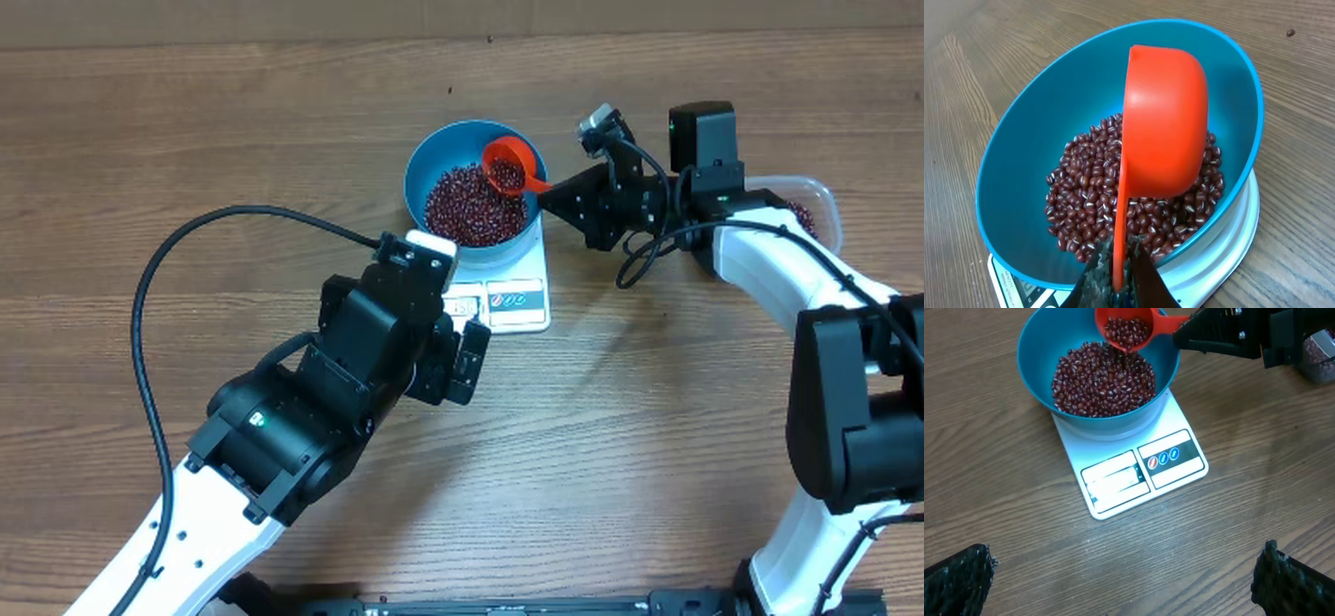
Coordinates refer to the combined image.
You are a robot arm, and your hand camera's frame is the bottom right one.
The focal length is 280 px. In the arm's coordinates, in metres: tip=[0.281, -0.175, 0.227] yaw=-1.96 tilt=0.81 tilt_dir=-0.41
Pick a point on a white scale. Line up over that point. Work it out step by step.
White scale: pixel (1144, 470)
Where the gripper would land: (1119, 564)
Offset right in the image ≈ 0.027 m
Offset up in the image ≈ 0.104 m
Image right, in the arm's axes = (cos(yaw), sin(yaw)) = (cos(-1.96), sin(-1.96)) = (-0.379, -0.925)
Image up, in the arm's axes = (-sin(yaw), cos(yaw)) = (0.925, -0.379)
Move = offset right × image right + offset up × image up = 0.027 × (-0.379, -0.925) + 0.104 × (0.925, -0.379) = (0.086, -0.064) m
Goal = tip + move = (0.281, -0.175) + (0.086, -0.064) = (0.367, -0.239) m
Length of the move = √(0.086² + (-0.064)²) = 0.107 m
Lined up before moving (within 0.02 m)? 0.107 ≥ 0.02, so no
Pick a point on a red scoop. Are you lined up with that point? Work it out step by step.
Red scoop: pixel (1126, 328)
Where the gripper would land: (1119, 564)
Offset right in the image ≈ 0.002 m
Offset up in the image ≈ 0.243 m
Image right, in the arm's axes = (cos(yaw), sin(yaw)) = (cos(-1.96), sin(-1.96)) = (-0.379, -0.925)
Image up, in the arm's axes = (-sin(yaw), cos(yaw)) = (0.925, -0.379)
Move = offset right × image right + offset up × image up = 0.002 × (-0.379, -0.925) + 0.243 × (0.925, -0.379) = (0.224, -0.094) m
Goal = tip + move = (0.281, -0.175) + (0.224, -0.094) = (0.505, -0.269) m
Length of the move = √(0.224² + (-0.094)²) = 0.243 m
Lined up (within 0.02 m)? 0.243 ≥ 0.02, so no
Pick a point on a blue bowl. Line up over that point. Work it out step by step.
Blue bowl: pixel (1038, 342)
Where the gripper would land: (1119, 564)
Offset right in the image ≈ -0.095 m
Offset up in the image ≈ 0.229 m
Image right, in the arm's axes = (cos(yaw), sin(yaw)) = (cos(-1.96), sin(-1.96)) = (-0.379, -0.925)
Image up, in the arm's axes = (-sin(yaw), cos(yaw)) = (0.925, -0.379)
Move = offset right × image right + offset up × image up = -0.095 × (-0.379, -0.925) + 0.229 × (0.925, -0.379) = (0.248, 0.001) m
Goal = tip + move = (0.281, -0.175) + (0.248, 0.001) = (0.529, -0.174) m
Length of the move = √(0.248² + 0.001²) = 0.248 m
Lined up before moving (within 0.02 m)? 0.248 ≥ 0.02, so no
